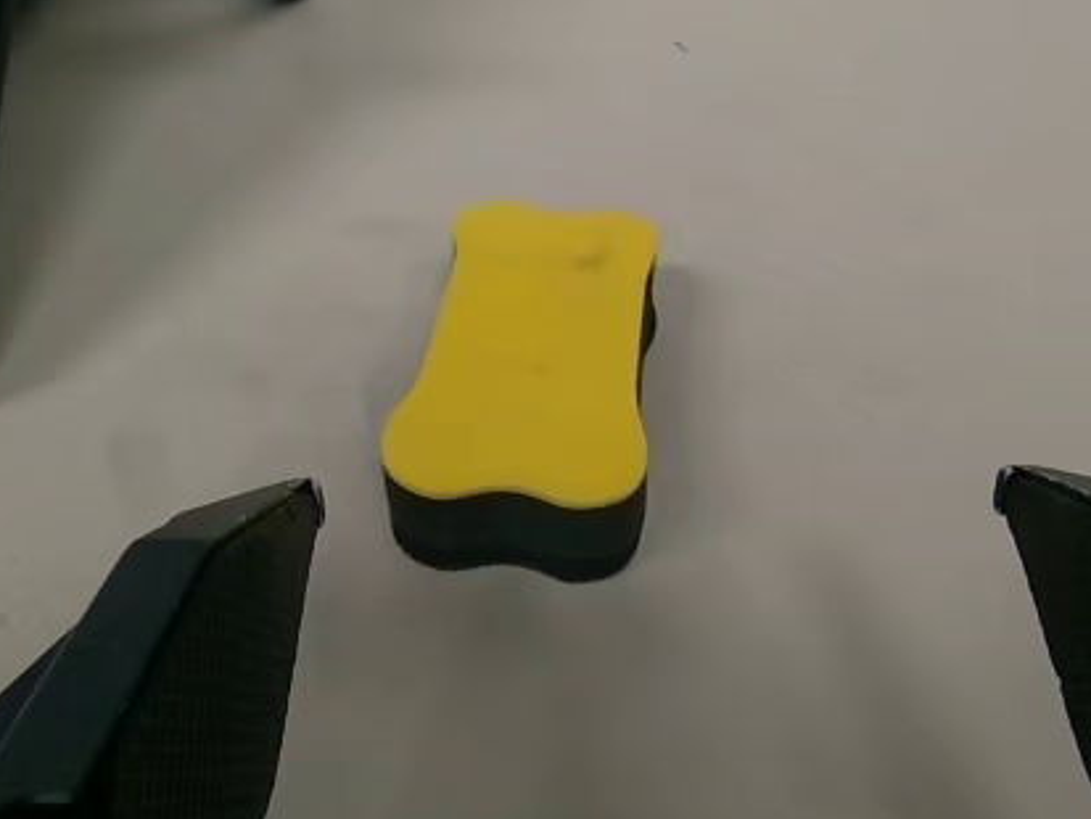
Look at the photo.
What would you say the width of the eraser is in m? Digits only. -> 0.032
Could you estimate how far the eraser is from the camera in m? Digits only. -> 0.148
